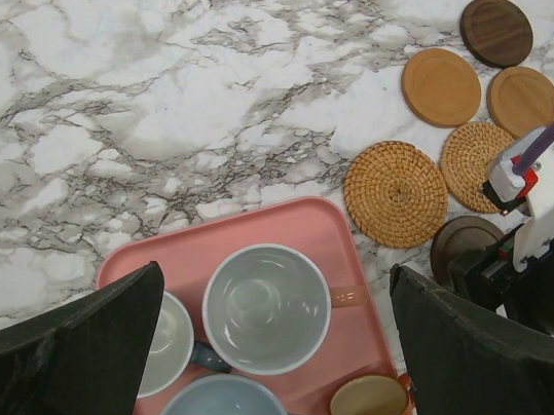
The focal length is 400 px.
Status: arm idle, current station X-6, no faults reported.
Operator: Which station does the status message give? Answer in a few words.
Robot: Station X-6
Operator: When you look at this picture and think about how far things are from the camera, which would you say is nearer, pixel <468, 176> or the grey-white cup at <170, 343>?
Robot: The grey-white cup at <170, 343>, by the look of it.
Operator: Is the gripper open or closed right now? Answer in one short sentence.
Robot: The gripper is open.
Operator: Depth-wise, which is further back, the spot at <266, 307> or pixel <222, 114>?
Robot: Pixel <222, 114>.
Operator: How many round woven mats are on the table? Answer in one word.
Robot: Two
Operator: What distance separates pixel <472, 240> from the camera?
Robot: Estimated at 38.7 centimeters.
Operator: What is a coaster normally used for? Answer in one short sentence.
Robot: It is placed under a drink to protect the table surface.
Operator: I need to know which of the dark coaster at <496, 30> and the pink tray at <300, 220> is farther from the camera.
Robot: It would be the dark coaster.
